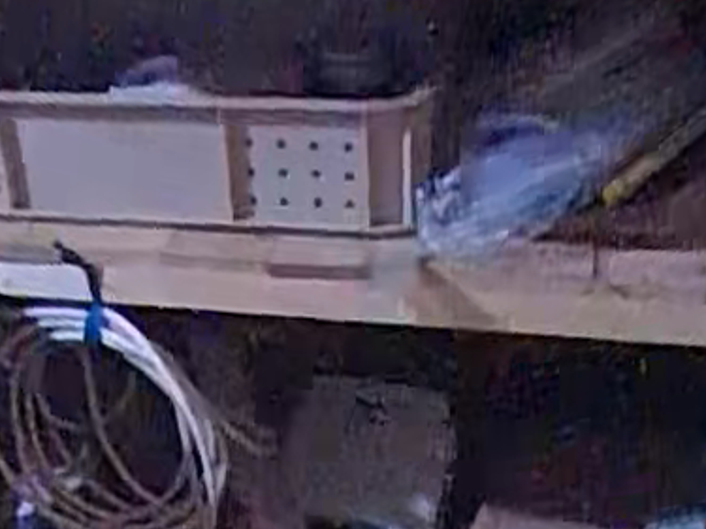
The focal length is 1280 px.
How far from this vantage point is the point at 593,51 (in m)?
1.090

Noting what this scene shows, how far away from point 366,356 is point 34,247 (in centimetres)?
34.7

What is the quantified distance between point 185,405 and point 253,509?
273 mm

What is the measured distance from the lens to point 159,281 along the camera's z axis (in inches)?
47.58

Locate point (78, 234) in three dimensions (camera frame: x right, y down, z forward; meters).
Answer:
(-0.244, -0.027, 1.131)

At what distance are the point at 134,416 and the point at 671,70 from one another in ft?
1.945

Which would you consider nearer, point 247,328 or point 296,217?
point 296,217

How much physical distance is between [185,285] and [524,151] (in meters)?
0.339

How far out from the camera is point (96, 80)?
1.053 metres

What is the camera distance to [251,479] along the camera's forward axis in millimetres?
1389

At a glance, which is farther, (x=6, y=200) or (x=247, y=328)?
(x=247, y=328)

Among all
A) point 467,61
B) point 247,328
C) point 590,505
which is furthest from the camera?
point 590,505

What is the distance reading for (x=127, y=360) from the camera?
1.196 m

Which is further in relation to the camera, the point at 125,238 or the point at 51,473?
the point at 51,473

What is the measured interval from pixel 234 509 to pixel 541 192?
1.643 ft

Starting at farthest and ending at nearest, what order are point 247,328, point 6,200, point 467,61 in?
point 247,328, point 6,200, point 467,61

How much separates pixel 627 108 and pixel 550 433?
38.1 centimetres

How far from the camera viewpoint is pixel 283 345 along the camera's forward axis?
51.22 inches

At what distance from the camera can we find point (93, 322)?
1.189 meters

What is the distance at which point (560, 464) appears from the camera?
1.414 meters

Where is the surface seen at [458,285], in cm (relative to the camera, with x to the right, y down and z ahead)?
(9.4, 1.9, 115.9)

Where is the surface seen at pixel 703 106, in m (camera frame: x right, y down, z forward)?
(0.327, -0.147, 1.228)

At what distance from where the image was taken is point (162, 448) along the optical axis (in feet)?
4.120
